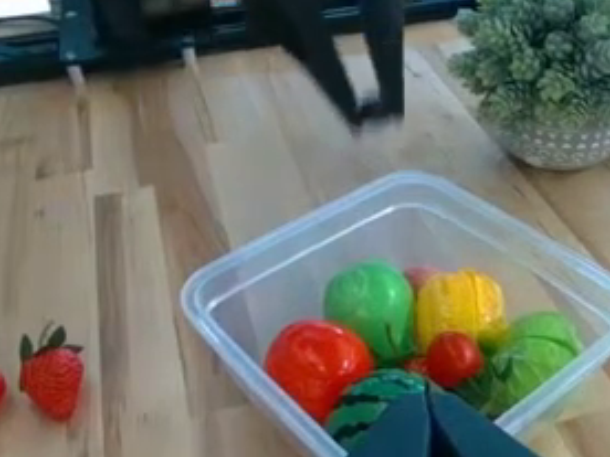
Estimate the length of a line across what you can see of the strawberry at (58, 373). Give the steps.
Actual span ≈ 3.1 cm
Edges: (20, 373), (82, 373)
Span in the image = 82 - 20 = 62 px
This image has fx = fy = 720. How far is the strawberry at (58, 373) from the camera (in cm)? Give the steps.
Distance from the camera = focal length · actual span / span in the image = 720 · 3.1 / 62 = 36.0 cm
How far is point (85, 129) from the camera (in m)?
0.61
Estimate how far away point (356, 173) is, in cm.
54.8
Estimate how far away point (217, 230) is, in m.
0.50
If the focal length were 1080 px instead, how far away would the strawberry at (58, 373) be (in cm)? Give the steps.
Distance from the camera = focal length · actual span / span in the image = 1080 · 3.1 / 62 = 54.0 cm
